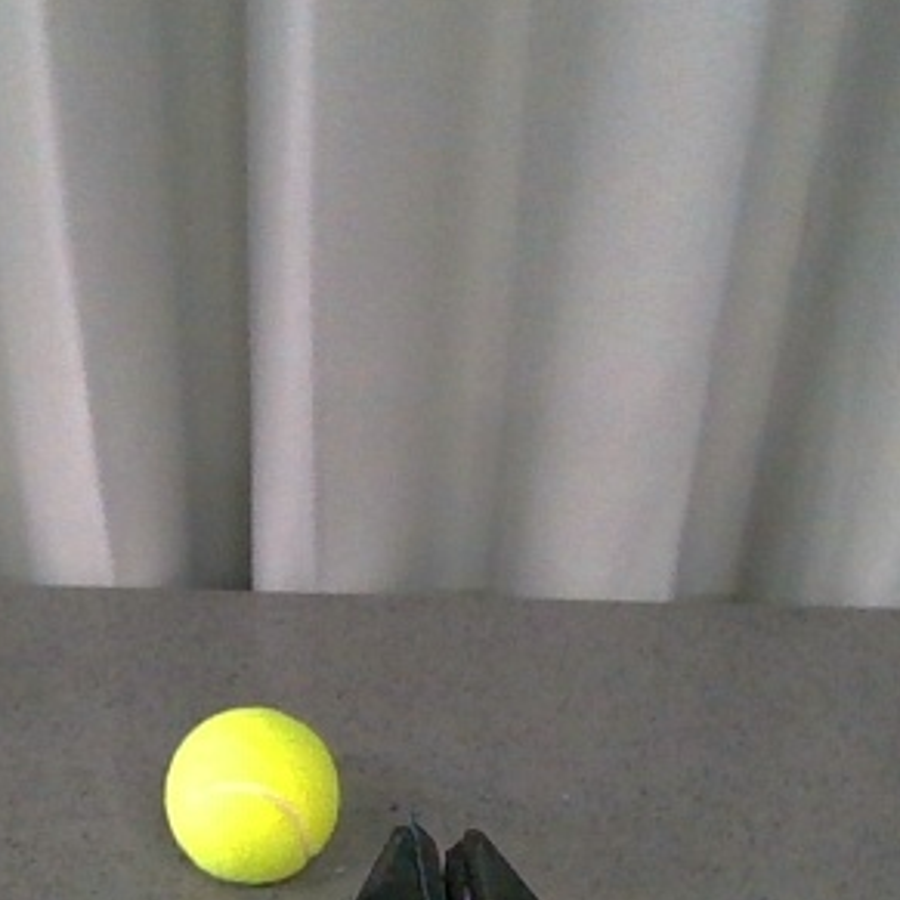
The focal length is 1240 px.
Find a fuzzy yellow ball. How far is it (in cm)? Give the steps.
Pixel: (252, 780)
Endpoints: (165, 796), (338, 796)
Size in pixels = 338 - 165 = 173 px
Physical size ≈ 6.5 cm
Distance = focal length × physical size / size in pixels = 1240 × 6.5 / 173 = 46.6 cm
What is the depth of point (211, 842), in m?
0.458
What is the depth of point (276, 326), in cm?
60.2
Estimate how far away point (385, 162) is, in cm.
56.3
